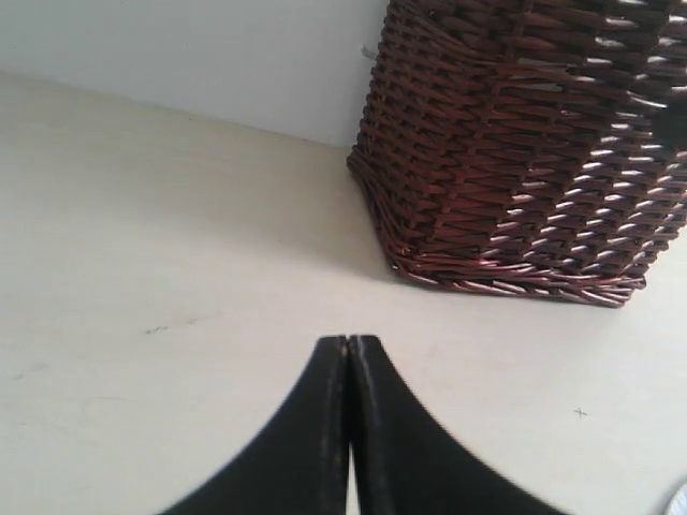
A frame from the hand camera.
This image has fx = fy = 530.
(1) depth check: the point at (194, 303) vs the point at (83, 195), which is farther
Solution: point at (83, 195)
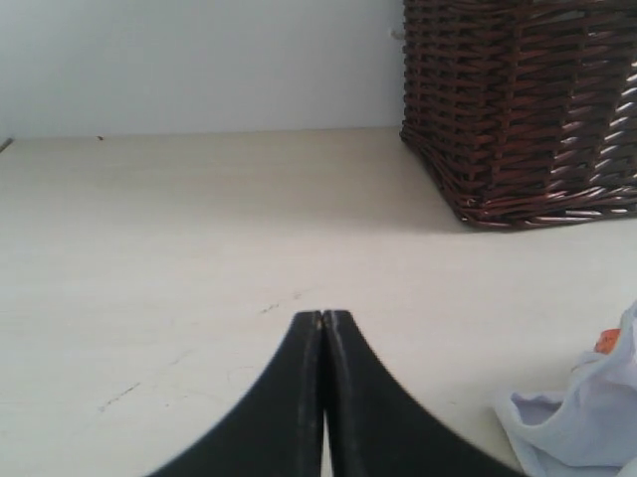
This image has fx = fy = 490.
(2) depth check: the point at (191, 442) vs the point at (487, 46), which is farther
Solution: point at (487, 46)
